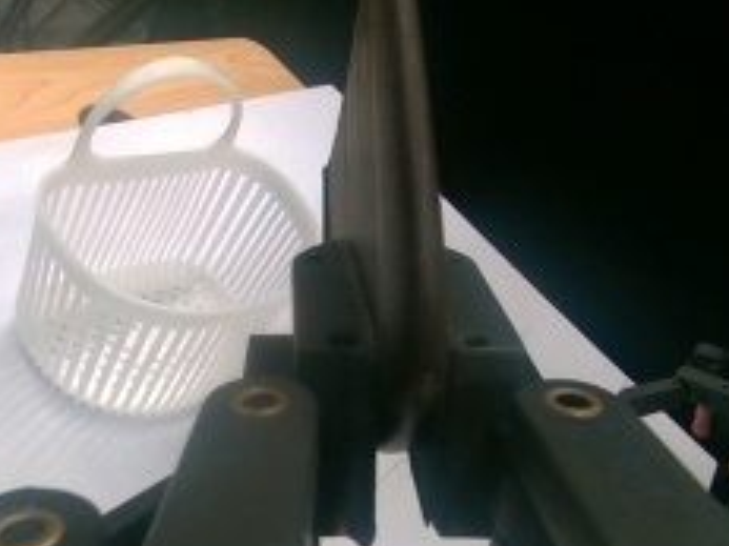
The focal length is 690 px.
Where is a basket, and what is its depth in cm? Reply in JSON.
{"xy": [171, 231], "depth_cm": 38.1}
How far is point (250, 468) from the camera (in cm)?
6.9
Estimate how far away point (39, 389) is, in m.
0.33
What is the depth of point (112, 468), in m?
0.32
